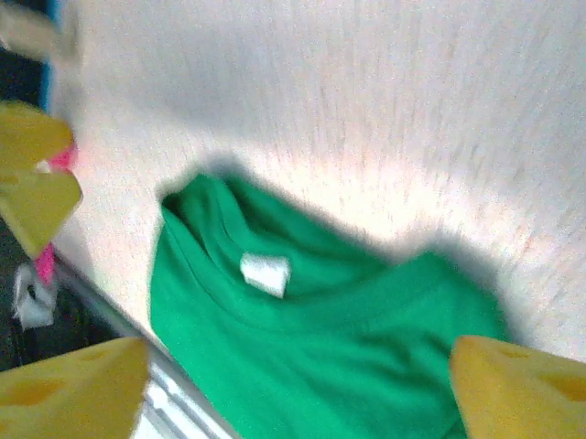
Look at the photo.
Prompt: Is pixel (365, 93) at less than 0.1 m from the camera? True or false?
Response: false

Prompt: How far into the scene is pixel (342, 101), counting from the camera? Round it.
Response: 0.23 m

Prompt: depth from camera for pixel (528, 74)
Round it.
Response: 0.17 m

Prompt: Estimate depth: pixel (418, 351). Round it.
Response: 0.18 m

